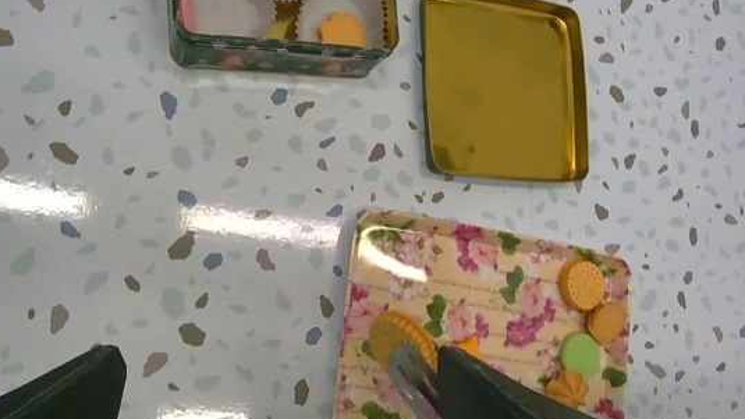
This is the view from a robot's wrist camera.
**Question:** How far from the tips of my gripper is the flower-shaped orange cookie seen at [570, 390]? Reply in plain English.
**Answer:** Measured from the fingertips, the flower-shaped orange cookie seen at [570, 390] is 0.429 m away.

